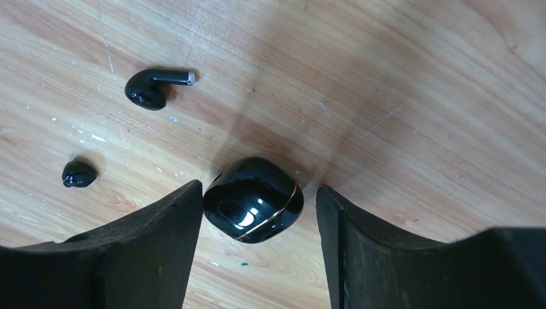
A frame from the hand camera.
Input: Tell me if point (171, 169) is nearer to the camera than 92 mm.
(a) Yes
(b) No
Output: (b)
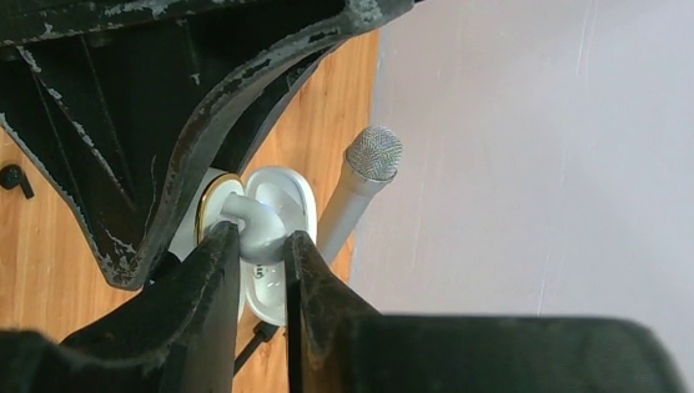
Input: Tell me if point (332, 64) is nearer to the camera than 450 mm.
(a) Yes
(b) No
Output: (b)
